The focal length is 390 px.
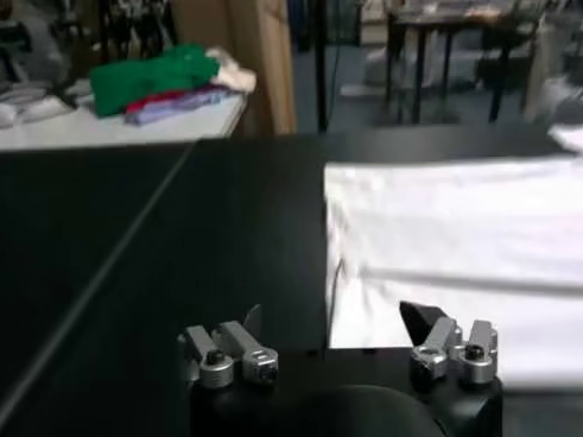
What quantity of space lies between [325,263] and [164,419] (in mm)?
193

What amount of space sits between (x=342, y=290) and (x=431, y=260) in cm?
9.6

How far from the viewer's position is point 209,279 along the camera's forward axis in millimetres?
384

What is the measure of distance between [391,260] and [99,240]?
13.02 inches

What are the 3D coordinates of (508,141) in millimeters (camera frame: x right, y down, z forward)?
(339, -120, 585)

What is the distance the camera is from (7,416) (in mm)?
286

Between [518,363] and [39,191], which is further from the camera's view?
[39,191]

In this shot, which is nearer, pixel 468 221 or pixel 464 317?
pixel 464 317

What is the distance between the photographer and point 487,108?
119.18 inches

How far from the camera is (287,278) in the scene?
0.374m

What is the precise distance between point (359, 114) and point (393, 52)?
94.1 centimetres

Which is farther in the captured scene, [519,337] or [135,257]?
[135,257]

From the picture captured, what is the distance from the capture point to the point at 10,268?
43.4 cm

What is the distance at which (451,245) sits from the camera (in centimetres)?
38.9

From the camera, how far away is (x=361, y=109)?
3.228 m

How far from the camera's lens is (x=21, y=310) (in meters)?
0.376

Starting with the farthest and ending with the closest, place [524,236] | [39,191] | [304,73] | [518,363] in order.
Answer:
[304,73]
[39,191]
[524,236]
[518,363]

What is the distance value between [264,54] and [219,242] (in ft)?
2.412

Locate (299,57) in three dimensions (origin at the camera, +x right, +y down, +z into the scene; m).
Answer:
(0.113, -2.096, 5.090)

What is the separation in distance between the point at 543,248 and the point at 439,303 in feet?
0.445

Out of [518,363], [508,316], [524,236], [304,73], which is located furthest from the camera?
[304,73]

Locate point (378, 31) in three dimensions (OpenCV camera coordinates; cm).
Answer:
(124.7, -268.2, 551.6)

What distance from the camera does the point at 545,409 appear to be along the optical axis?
0.797 feet
